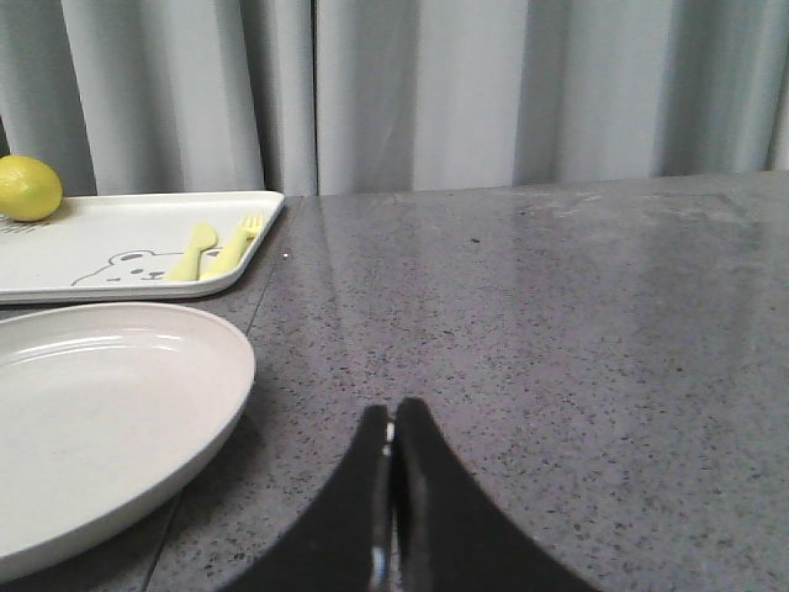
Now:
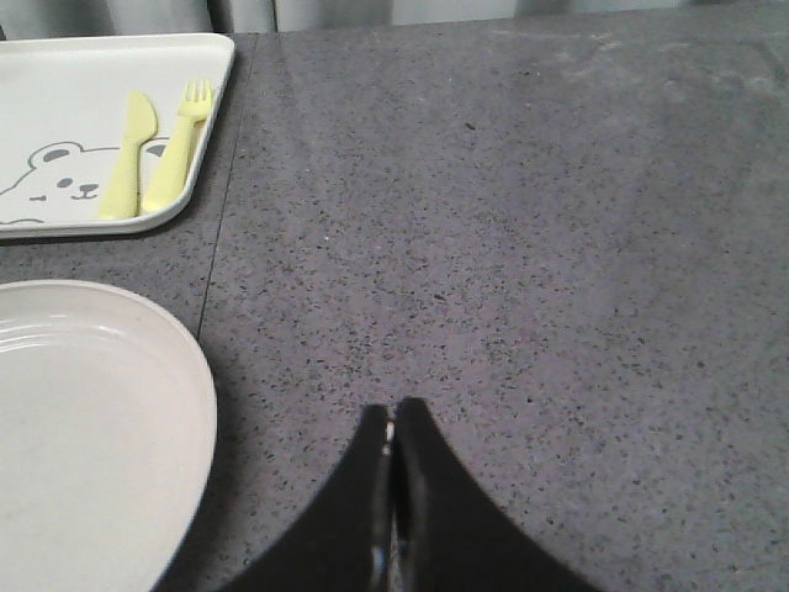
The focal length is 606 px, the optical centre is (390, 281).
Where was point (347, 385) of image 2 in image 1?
[365, 382]
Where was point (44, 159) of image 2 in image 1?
[122, 259]
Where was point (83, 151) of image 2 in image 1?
[154, 254]
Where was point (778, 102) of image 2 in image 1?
[739, 225]
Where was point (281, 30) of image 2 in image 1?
[322, 194]
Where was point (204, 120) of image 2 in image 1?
[254, 236]
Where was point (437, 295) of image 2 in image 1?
[445, 331]
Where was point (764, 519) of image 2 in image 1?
[745, 461]
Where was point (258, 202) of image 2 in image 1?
[295, 282]
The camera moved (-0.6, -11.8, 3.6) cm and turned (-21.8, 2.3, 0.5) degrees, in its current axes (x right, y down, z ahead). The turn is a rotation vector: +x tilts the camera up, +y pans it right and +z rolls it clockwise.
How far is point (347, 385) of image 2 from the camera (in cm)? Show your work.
In image 1: (365, 382)
Lens distortion: small
With the camera's turn undone = (365, 382) rotated by (21.8, -2.3, -0.5) degrees = (340, 149)
Shift in y = 149 - 385 = -236 px
Pixels from centre = 149 - 281 = -132 px
Depth = (focal length * move down - pixels from centre * move ahead) / shift = (606 * (-11.8) - (-132) * 3.6) / (-236) = (-7150.8 - (-475.2)) / (-236) = -6675.6 / (-236) = 28.3 cm
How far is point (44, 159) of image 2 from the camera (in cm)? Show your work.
In image 1: (122, 259)
Lens distortion: small
With the camera's turn undone = (122, 259) rotated by (21.8, -2.3, -0.5) degrees = (64, 13)
Shift in y = 13 - 159 = -146 px
Pixels from centre = 13 - 281 = -268 px
Depth = (focal length * move down - pixels from centre * move ahead) / shift = (606 * (-11.8) - (-268) * 3.6) / (-146) = (-7150.8 - (-964.8)) / (-146) = -6186 / (-146) = 42.4 cm
